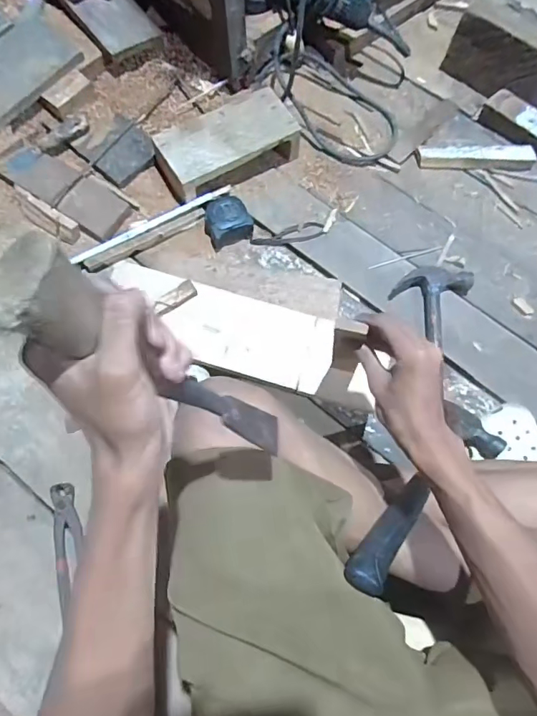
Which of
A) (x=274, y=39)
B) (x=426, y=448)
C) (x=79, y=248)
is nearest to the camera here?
(x=426, y=448)

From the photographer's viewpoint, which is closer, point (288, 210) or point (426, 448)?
point (426, 448)

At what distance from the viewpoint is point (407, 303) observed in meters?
0.727

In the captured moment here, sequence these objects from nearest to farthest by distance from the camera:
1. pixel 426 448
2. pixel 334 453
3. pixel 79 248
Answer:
pixel 426 448 → pixel 334 453 → pixel 79 248

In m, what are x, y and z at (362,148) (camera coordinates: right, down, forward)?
(0.164, -0.364, 0.831)

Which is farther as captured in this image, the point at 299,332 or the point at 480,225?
the point at 480,225

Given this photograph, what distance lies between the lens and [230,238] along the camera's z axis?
0.762 meters

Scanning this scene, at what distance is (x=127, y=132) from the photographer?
78.9 centimetres

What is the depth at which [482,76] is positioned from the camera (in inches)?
33.54

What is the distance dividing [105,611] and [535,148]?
3.058ft

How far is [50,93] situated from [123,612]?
79.8 centimetres

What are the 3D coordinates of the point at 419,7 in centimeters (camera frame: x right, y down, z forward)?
(30.0, -69.5, 94.8)

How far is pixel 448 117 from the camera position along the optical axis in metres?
0.865

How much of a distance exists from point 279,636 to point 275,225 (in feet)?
1.924

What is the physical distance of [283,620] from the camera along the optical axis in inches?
16.04

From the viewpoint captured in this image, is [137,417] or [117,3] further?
[117,3]

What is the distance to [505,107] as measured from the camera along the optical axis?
0.822 m

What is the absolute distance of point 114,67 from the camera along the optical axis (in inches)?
32.21

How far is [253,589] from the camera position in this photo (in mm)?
420

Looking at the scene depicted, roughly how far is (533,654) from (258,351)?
16.42 inches

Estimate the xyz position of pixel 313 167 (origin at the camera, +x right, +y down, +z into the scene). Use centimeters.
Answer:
(7.8, -32.6, 81.6)

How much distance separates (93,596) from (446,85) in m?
0.999

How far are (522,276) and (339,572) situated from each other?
1.879 ft
